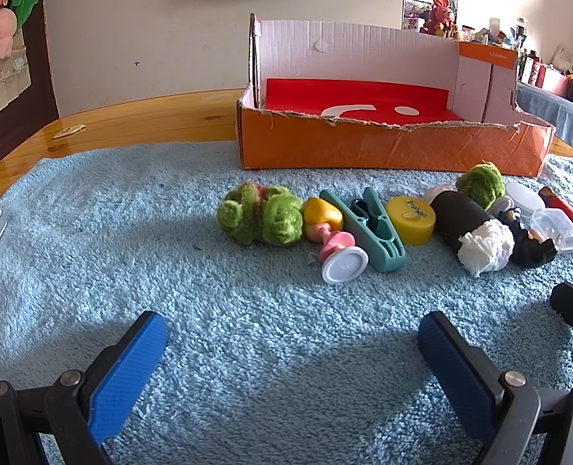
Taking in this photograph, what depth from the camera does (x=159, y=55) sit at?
3.625 feet

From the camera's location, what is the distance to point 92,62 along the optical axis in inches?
41.99

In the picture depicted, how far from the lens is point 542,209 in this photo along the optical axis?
0.151m

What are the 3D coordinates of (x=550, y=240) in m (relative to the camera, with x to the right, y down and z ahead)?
(0.141, 0.005, 0.117)

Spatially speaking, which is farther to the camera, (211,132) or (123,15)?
(123,15)

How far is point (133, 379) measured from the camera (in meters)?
0.077

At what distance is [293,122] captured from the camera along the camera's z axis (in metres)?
0.179

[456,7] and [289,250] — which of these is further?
[456,7]

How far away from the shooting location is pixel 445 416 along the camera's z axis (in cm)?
7.9

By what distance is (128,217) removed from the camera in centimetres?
16.9

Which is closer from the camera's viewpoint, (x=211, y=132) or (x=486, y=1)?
(x=211, y=132)

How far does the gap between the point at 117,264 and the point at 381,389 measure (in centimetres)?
13.3

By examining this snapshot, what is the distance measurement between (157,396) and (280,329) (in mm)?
53

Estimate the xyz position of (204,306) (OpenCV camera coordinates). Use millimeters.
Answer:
(-34, 31, 121)

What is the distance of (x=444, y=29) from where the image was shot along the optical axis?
99.1 cm

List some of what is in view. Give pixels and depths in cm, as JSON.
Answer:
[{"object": "teal clip", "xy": [366, 229], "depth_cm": 14.0}, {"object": "yellow tin", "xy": [410, 219], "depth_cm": 14.7}, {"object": "open orange cardboard box", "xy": [389, 147], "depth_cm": 19.2}]

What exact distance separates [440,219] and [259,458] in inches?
5.61

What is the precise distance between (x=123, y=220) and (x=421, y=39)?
0.399 meters
